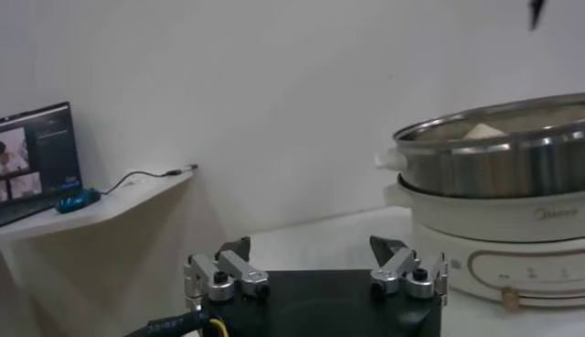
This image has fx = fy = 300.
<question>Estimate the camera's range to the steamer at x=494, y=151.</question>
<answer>0.324 m from the camera.</answer>
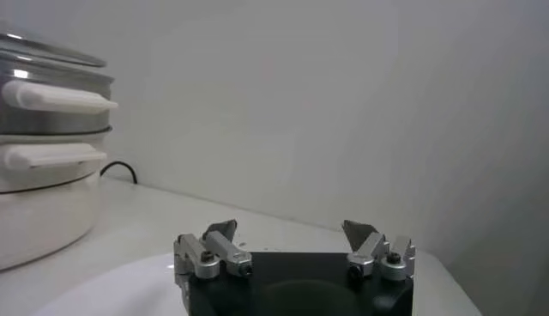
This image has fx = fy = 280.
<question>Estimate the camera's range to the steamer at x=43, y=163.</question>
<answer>0.267 m from the camera.</answer>
